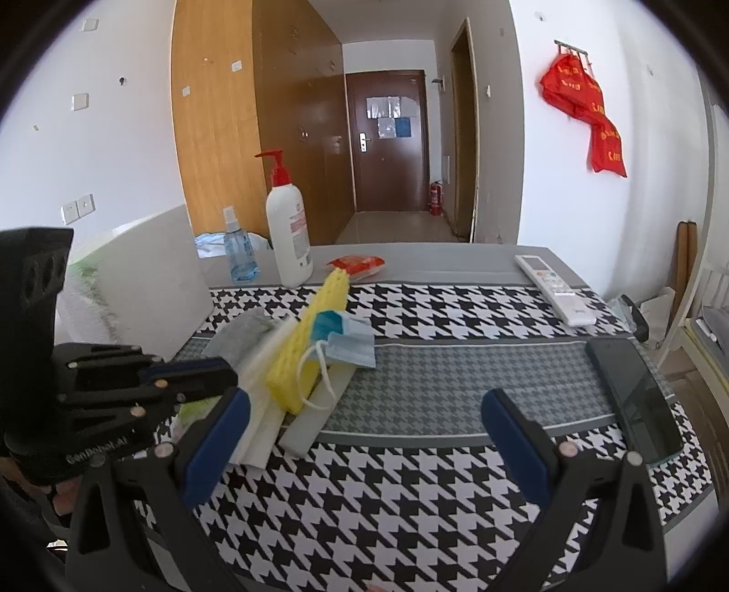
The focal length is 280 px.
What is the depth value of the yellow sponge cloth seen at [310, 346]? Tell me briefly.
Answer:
Maybe 0.191 m.
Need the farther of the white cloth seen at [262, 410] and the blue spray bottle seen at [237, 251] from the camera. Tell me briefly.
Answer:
Probably the blue spray bottle.
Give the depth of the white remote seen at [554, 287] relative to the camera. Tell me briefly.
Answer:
About 0.316 m.
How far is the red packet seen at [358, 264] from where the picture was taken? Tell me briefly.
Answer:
0.394 m.
